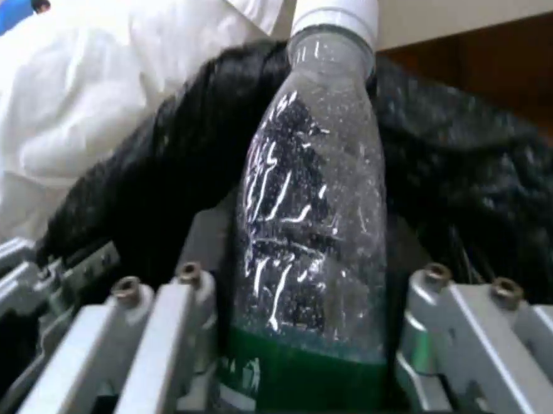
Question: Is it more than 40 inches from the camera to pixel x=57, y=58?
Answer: Nope

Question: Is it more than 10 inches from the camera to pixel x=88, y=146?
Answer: Yep

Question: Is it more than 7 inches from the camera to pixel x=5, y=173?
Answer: Yep

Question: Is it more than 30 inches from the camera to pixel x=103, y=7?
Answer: Nope

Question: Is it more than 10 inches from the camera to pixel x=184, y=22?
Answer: Yep

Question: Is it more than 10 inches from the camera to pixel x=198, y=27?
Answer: Yep

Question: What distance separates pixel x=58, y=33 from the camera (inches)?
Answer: 17.6

